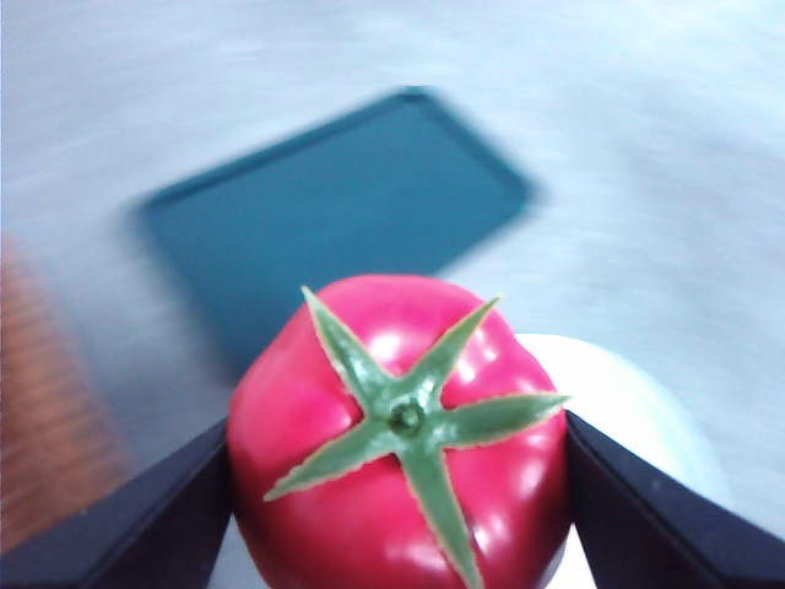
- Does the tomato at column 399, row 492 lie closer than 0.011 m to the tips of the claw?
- no
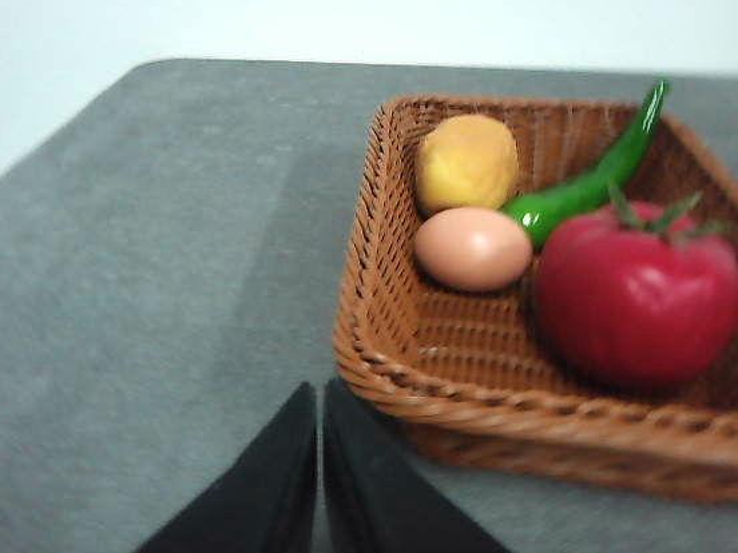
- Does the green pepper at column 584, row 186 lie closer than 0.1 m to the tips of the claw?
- no
